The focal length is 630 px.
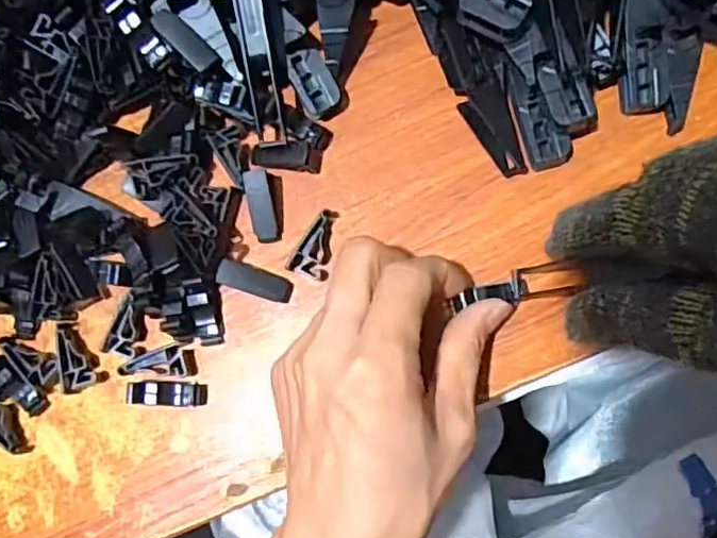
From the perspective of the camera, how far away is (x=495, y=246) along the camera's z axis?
0.266m

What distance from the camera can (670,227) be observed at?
18.0 centimetres

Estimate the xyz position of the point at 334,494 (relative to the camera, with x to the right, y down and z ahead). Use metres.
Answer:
(-0.008, 0.074, 0.206)

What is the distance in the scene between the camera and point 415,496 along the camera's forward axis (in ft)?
0.678

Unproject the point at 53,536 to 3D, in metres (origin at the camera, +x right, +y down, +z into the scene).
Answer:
(-0.129, 0.113, 0.265)

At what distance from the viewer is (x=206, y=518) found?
26.0cm

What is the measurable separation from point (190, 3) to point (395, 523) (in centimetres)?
21.7

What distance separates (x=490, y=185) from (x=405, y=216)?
3.8 cm

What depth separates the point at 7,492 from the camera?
0.272 meters

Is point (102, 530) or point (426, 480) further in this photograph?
point (102, 530)

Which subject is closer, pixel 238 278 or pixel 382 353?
pixel 382 353

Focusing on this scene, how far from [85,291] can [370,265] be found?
0.133 m

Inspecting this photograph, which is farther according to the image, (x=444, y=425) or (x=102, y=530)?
(x=102, y=530)

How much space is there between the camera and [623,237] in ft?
0.641

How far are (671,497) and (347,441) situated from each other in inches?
6.84

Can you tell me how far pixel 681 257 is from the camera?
0.592 ft

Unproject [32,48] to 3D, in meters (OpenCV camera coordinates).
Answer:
(-0.138, -0.093, 0.274)

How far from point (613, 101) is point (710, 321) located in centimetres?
12.2

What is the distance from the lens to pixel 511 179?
0.270 metres

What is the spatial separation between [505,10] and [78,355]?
0.225 metres

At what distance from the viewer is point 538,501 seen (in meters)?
0.368
